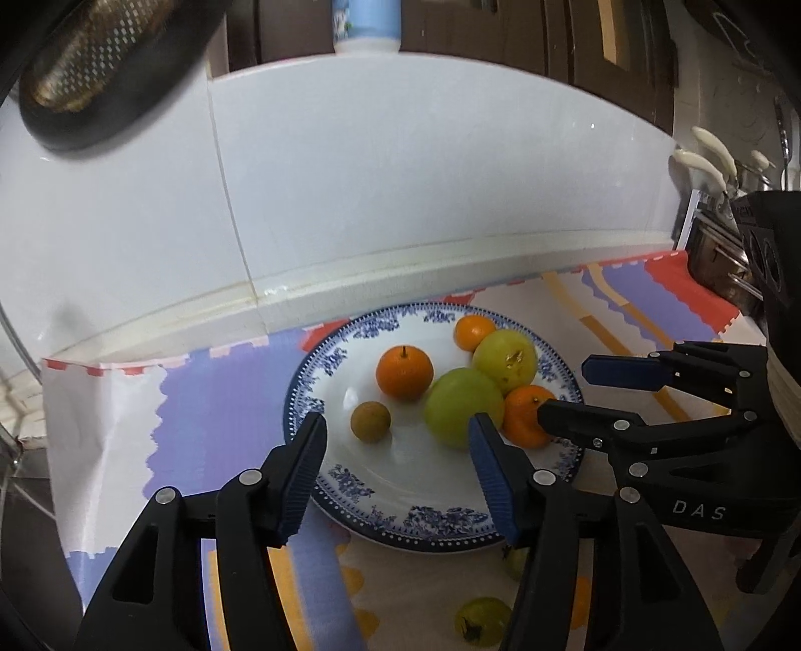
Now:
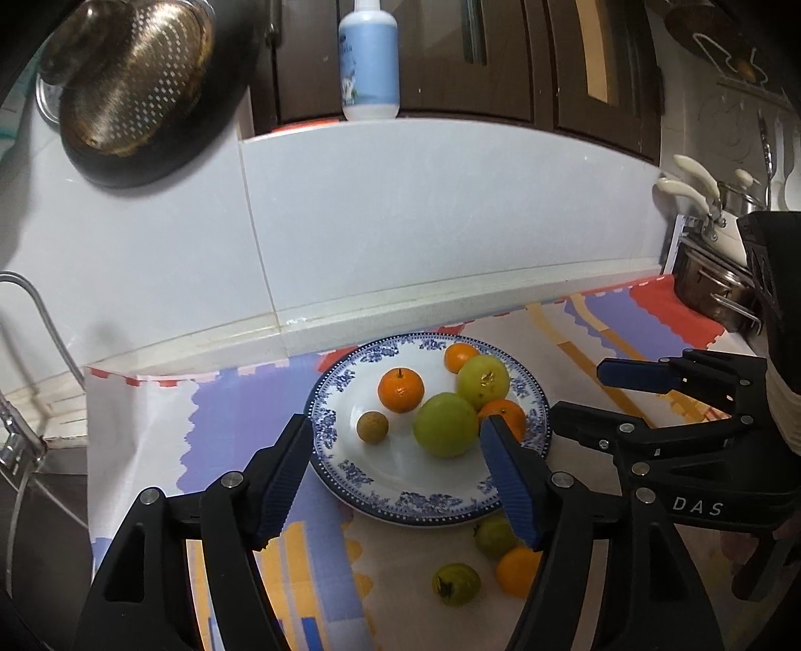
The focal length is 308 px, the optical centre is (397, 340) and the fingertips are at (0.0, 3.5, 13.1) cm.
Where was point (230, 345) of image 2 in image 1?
[200, 322]
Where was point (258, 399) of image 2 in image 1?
[234, 385]
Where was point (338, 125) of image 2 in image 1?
[328, 59]
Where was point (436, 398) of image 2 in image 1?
[452, 383]
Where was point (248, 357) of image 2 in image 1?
[221, 336]
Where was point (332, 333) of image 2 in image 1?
[318, 304]
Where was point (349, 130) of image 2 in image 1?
[341, 65]
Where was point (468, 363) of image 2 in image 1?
[487, 340]
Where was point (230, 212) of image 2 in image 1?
[196, 163]
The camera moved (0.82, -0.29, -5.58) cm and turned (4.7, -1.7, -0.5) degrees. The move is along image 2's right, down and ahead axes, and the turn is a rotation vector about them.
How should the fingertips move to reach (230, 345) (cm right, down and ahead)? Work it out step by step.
Match in image 1: (200, 322)
Lens distortion: too large to triangulate
Depth by eye ≈ 31.1 cm
Right of the camera ≈ -18.8 cm
Down from the camera ≈ 0.6 cm
Offset = (right, down, depth) - fingertips = (-18.8, 0.6, 31.1) - (0.0, 3.5, 13.1) = (-18.8, -2.9, 18.0) cm
Between the fingers? no
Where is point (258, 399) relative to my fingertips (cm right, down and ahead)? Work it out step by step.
Match in image 1: (234, 385)
Lens distortion: too large to triangulate
Depth by eye ≈ 29.3 cm
Right of the camera ≈ -14.4 cm
Down from the camera ≈ 6.2 cm
Offset = (right, down, depth) - fingertips = (-14.4, 6.2, 29.3) - (0.0, 3.5, 13.1) = (-14.4, 2.7, 16.2) cm
Between the fingers? no
